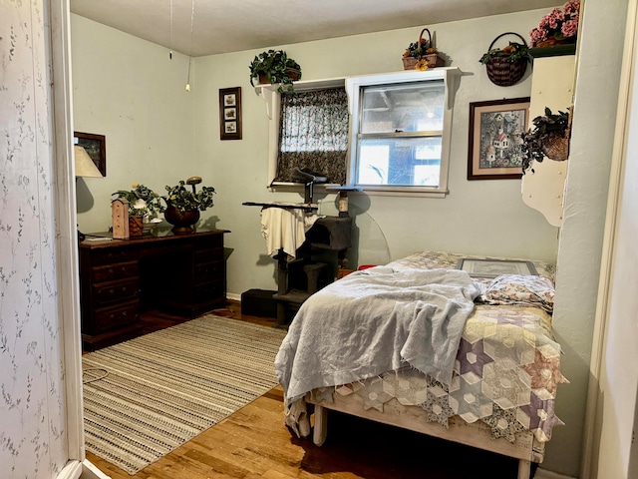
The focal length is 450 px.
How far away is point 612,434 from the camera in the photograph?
1209 millimetres

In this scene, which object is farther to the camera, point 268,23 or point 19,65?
point 268,23

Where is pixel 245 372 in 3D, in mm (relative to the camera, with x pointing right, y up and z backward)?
(-467, -849, -2855)

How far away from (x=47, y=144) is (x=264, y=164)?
3.04 meters

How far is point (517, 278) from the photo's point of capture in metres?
2.20

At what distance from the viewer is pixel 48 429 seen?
132 cm

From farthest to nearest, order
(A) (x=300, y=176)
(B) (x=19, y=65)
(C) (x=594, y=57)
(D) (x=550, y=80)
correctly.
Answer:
(A) (x=300, y=176), (D) (x=550, y=80), (C) (x=594, y=57), (B) (x=19, y=65)

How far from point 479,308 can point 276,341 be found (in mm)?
1891

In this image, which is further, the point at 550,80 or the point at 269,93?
the point at 269,93

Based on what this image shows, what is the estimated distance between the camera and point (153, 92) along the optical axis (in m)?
4.17

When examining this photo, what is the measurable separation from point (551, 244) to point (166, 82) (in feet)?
12.0

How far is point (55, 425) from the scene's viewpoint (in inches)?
53.6

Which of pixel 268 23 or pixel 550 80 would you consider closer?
pixel 550 80

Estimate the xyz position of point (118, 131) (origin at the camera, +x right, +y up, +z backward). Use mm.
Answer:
(-1739, 936, -3877)

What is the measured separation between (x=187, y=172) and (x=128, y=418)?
2.88 meters

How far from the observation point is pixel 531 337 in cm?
160

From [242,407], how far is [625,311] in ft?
6.13

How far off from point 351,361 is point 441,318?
417 mm

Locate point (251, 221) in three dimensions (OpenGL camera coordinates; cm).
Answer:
(-67, 18, -444)

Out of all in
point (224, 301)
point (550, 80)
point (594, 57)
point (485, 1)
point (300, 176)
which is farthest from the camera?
point (224, 301)

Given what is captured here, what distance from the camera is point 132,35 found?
3906 mm

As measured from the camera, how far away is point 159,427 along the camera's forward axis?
2.20m

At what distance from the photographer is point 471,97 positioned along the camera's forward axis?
11.0 ft
